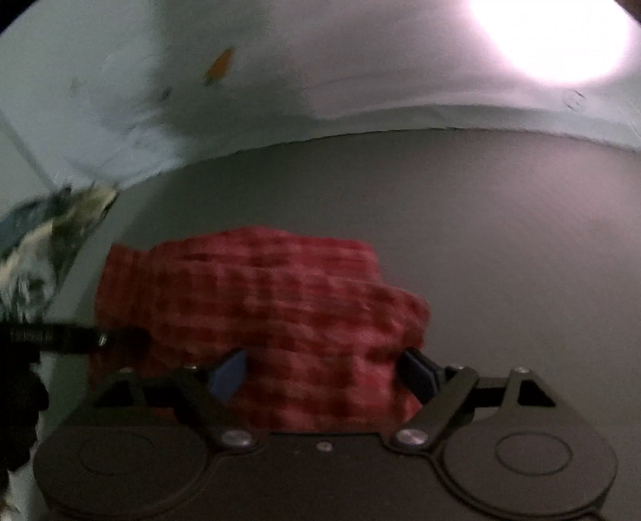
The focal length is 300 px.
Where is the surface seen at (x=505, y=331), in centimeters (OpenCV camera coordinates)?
(10.4, 3.2, 14.8)

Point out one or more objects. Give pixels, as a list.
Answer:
- crumpled patterned fabric (48, 241)

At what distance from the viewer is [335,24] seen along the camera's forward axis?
233 millimetres

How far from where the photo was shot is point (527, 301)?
0.15m

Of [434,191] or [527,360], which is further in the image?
[434,191]

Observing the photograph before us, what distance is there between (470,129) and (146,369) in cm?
38.0

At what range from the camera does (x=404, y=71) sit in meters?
0.26

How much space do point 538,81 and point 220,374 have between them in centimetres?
38.6

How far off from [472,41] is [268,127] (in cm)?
29.0

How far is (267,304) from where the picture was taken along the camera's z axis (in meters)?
0.14

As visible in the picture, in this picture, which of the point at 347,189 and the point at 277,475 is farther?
the point at 347,189

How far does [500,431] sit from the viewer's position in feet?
0.17

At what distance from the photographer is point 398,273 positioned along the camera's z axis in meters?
0.20

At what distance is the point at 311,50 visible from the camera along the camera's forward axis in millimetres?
266

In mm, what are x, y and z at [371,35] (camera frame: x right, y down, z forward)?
(46, -255, 234)

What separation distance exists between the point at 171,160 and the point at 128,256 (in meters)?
0.40

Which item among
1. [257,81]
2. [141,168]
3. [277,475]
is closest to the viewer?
[277,475]

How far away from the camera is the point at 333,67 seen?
0.916ft
